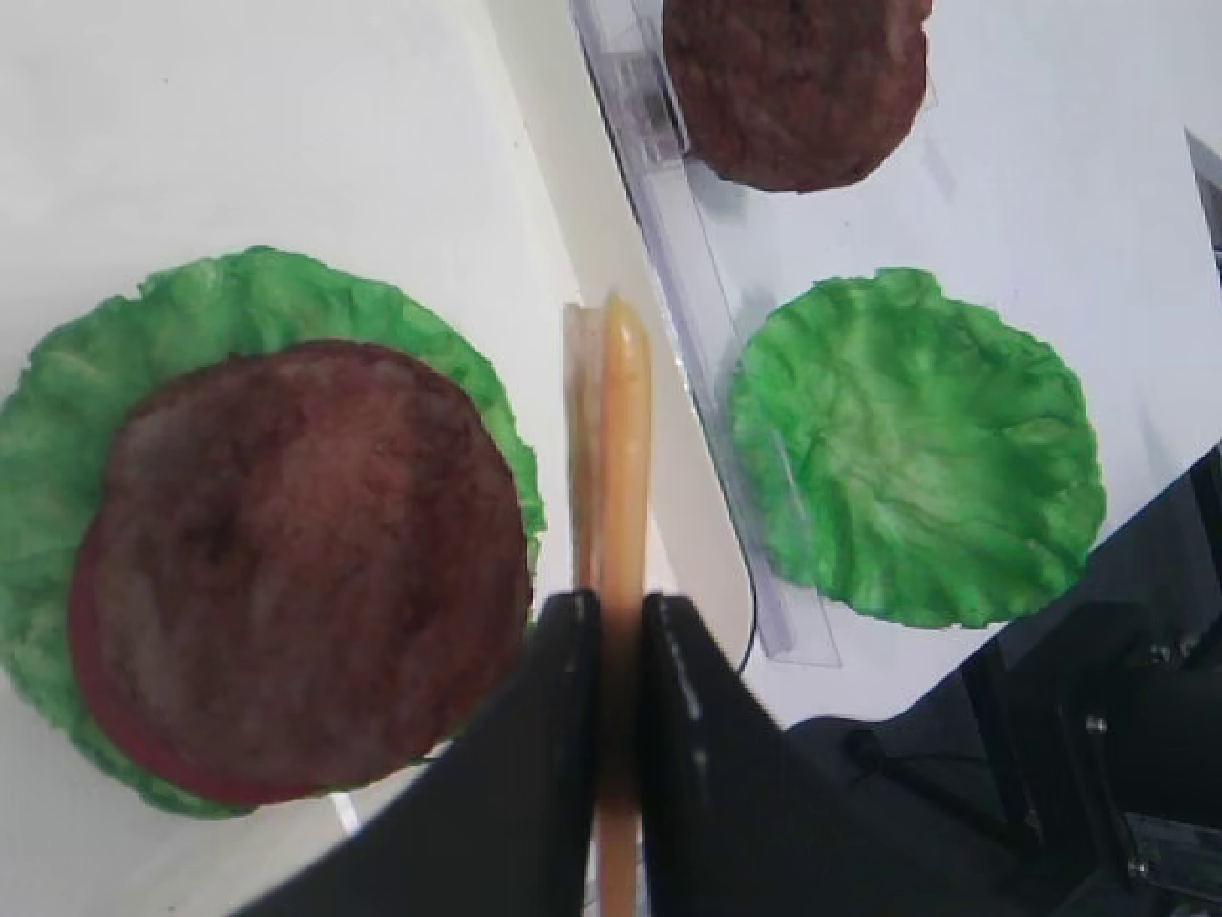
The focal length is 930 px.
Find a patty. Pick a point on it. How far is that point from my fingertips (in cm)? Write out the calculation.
Where the fingertips would meet: at (621, 634), depth: about 12.1 cm
Patty: at (302, 591), depth: about 18.4 cm
Ahead = object depth - fingertip depth = 18.4 - 12.1 = 6.3 cm
Right of the fingertips: about -6.2 cm
Down from the fingertips: about 0.6 cm
Straight-line distance = sqrt(ahead^2 + right^2 + down^2) = sqrt(6.3^2 + (-6.2)^2 + 0.6^2) = 8.9 cm
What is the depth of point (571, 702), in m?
0.089
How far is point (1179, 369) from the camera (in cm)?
52.4
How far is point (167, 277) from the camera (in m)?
0.194
